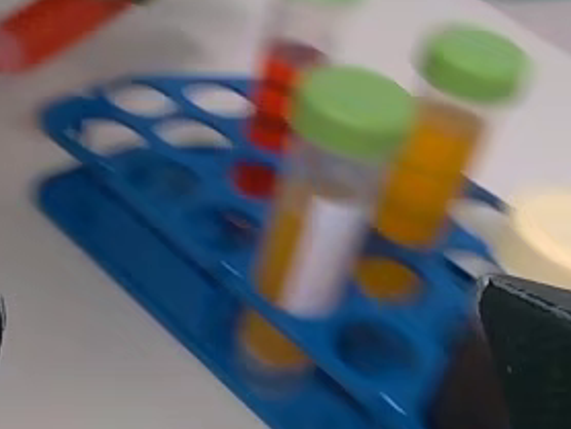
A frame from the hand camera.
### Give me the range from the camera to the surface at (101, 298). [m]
0.31 metres.

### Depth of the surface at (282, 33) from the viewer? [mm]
About 321 millimetres.

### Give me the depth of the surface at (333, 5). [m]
0.31 metres.

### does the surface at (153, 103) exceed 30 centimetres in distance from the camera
Yes

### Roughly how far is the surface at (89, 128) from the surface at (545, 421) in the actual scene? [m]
~0.30 metres

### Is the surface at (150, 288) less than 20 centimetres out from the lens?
No

